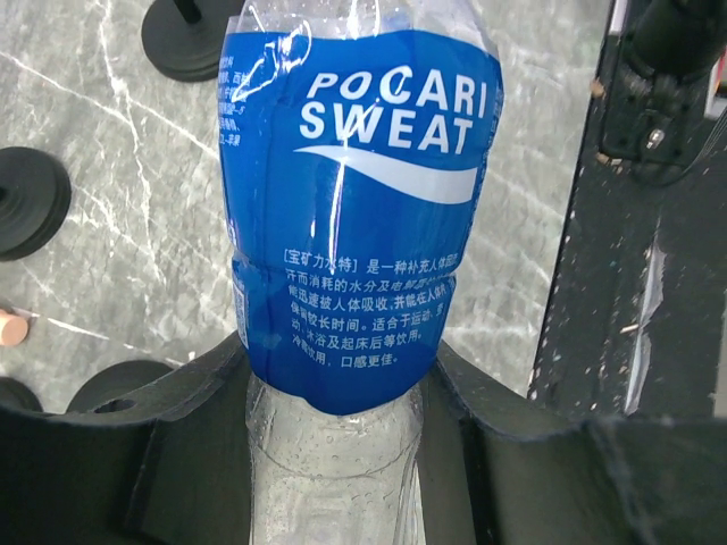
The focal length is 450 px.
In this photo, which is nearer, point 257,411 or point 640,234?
point 257,411

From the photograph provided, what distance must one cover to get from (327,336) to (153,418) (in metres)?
0.032

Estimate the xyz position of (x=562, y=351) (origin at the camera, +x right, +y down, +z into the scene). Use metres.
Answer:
(0.146, 0.055, 0.322)

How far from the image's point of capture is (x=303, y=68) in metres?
0.072

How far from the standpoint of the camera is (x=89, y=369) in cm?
36.3

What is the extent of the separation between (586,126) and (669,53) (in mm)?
71

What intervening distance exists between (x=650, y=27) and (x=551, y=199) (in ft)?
0.467

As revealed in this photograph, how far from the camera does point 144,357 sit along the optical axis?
36.0 cm

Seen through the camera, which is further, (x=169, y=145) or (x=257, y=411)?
(x=169, y=145)

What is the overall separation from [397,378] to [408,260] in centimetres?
2.6

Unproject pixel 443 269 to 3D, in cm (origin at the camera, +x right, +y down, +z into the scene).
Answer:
(1.6, -0.1, 8.7)

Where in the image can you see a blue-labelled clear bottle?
(358, 193)

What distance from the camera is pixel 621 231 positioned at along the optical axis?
33.7 centimetres

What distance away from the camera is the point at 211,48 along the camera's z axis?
16.14 inches

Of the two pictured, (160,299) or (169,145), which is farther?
(169,145)

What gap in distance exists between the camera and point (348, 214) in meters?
0.075

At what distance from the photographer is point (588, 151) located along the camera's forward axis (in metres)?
0.357

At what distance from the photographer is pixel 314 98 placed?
72 millimetres
